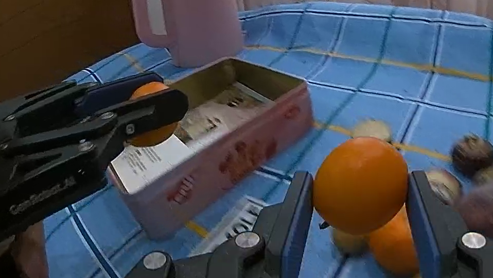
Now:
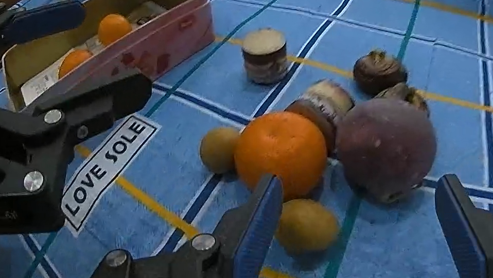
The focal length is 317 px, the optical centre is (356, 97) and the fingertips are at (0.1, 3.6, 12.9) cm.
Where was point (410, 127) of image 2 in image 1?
out of view
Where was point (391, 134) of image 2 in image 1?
out of view
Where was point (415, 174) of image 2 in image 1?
out of view
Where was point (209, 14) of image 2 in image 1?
[309, 102]
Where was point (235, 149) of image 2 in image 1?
[367, 234]
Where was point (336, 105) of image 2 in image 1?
[450, 191]
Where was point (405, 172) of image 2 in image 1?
out of view
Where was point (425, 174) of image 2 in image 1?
out of view
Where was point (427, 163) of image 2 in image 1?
out of view
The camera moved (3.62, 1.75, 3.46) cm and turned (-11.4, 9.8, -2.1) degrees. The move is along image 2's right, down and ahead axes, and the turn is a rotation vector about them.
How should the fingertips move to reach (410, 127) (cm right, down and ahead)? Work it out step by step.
In image 1: out of view, so can't triangulate
Depth by eye ≈ 14.4 cm
Right of the camera = (x - centre x) · depth / focal length = (410 - 356) · 14.4 / 317 = 2.5 cm
Down from the camera = (y - centre y) · depth / focal length = (127 - 97) · 14.4 / 317 = 1.4 cm
From the fingertips = (right, down, depth) - fingertips = (2.5, 1.4, 14.4) - (0.1, 3.6, 12.9) = (2.4, -2.2, 1.5) cm
Would closing now pinch that exact spot? no
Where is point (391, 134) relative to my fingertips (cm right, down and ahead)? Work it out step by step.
In image 1: out of view, so can't triangulate
Depth by eye ≈ 14.0 cm
Right of the camera = (x - centre x) · depth / focal length = (391 - 356) · 14.0 / 317 = 1.5 cm
Down from the camera = (y - centre y) · depth / focal length = (134 - 97) · 14.0 / 317 = 1.6 cm
From the fingertips = (right, down, depth) - fingertips = (1.5, 1.6, 14.0) - (0.1, 3.6, 12.9) = (1.4, -2.0, 1.1) cm
Would closing now pinch that exact spot? no
